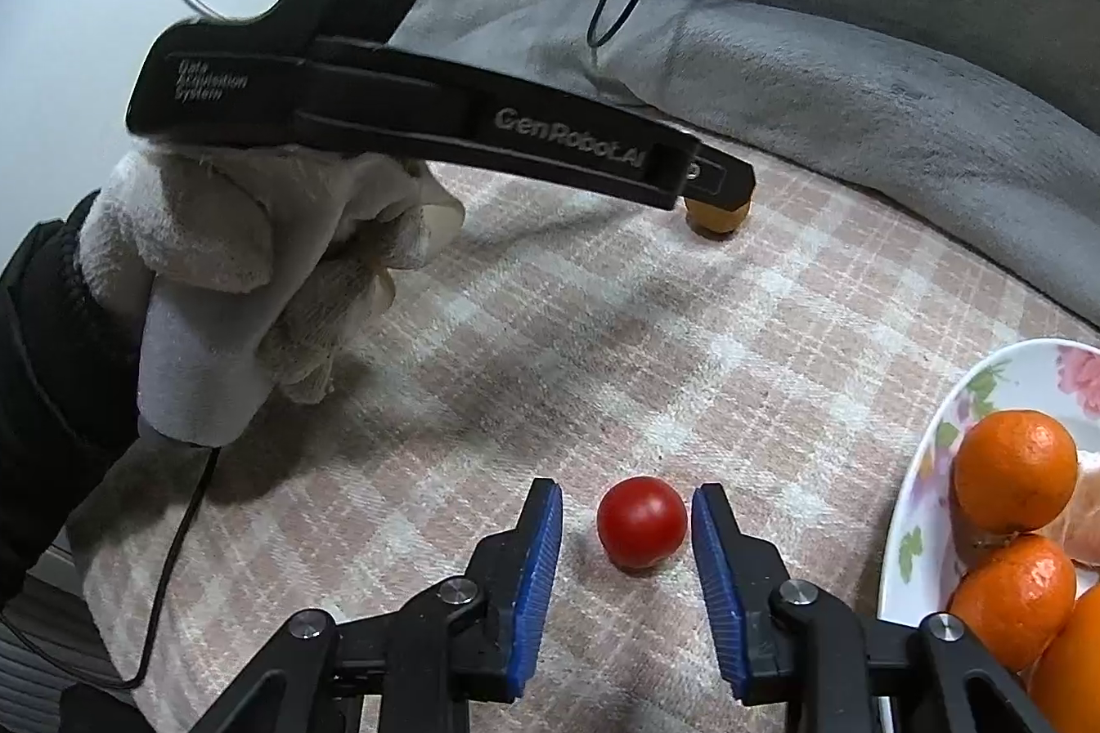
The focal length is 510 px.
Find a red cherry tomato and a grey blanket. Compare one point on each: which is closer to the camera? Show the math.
Red cherry tomato: at (641, 515), depth ≈ 13.0 cm
Grey blanket: at (913, 138), depth ≈ 18.5 cm
Comparison: 13.0 < 18.5
Closer: red cherry tomato
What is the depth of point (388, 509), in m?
0.153
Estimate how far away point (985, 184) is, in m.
0.178
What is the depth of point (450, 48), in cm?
30.1
